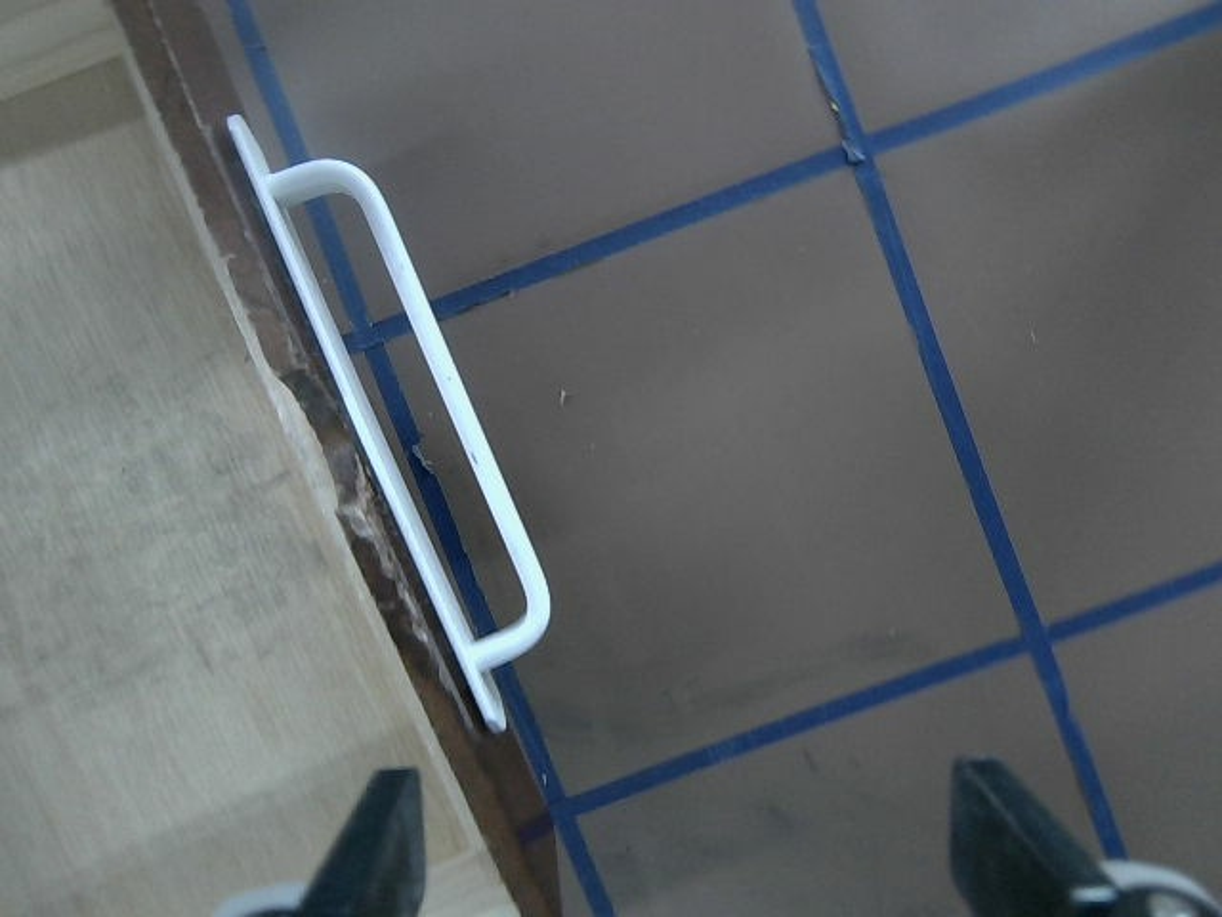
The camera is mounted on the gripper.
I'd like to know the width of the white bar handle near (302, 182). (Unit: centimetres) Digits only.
3.4
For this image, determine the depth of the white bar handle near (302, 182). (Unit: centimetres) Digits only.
26.2
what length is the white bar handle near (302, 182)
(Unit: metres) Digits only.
0.161
